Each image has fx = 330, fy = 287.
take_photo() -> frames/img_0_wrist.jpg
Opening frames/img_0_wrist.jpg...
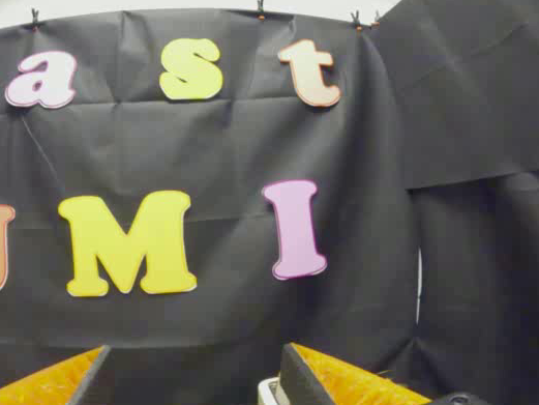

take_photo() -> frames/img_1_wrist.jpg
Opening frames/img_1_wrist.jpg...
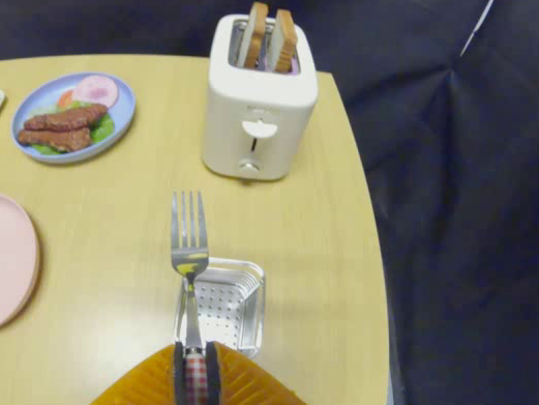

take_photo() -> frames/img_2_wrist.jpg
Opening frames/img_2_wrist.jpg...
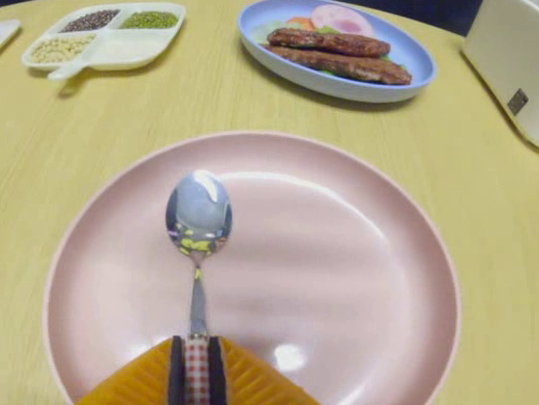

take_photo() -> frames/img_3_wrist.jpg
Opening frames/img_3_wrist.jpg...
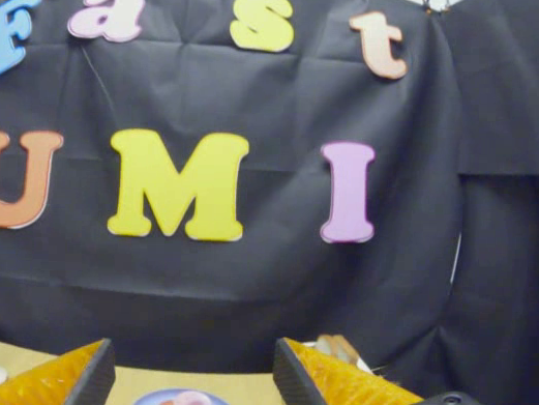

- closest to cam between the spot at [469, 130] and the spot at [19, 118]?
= spot at [19, 118]
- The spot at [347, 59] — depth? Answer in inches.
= 36.2
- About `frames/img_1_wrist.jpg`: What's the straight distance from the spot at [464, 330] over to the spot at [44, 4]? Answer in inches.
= 52.5
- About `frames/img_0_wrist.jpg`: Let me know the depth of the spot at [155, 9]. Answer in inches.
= 36.9
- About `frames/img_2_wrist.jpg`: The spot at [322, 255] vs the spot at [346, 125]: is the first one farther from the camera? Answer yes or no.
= no
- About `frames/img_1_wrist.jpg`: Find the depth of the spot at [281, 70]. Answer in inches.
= 15.1
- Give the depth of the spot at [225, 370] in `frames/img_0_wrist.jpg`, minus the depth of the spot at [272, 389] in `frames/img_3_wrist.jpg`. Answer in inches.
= 5.2
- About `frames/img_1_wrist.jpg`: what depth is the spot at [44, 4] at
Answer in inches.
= 18.9
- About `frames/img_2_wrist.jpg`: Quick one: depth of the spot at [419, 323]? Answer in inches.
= 6.1
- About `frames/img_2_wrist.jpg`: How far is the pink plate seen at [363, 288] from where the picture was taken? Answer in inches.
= 6.6
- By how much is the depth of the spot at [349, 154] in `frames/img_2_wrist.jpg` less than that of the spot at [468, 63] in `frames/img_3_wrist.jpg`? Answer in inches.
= 26.8
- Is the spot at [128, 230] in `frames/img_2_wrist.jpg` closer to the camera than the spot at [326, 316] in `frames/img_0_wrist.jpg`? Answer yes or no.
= yes
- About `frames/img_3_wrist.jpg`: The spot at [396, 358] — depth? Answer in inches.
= 37.7
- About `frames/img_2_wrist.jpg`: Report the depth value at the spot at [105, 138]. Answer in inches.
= 8.2
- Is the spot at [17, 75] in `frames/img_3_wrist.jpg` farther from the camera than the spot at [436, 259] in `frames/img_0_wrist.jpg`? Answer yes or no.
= no
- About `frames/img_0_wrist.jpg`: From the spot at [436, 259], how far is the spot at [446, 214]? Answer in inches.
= 6.3
